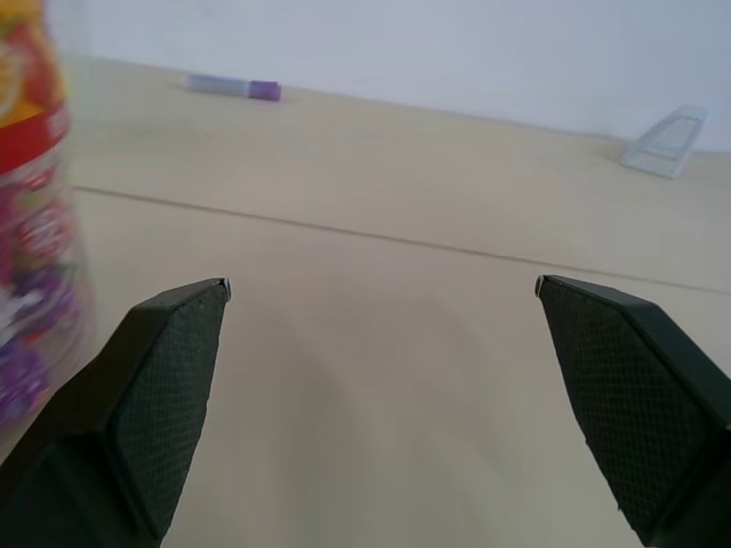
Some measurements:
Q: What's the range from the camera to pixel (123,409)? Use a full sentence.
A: The range from the camera to pixel (123,409) is 58 mm.
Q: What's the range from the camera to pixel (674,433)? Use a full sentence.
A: The range from the camera to pixel (674,433) is 61 mm.
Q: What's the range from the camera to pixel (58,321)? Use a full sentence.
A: The range from the camera to pixel (58,321) is 136 mm.
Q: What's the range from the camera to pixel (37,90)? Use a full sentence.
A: The range from the camera to pixel (37,90) is 107 mm.
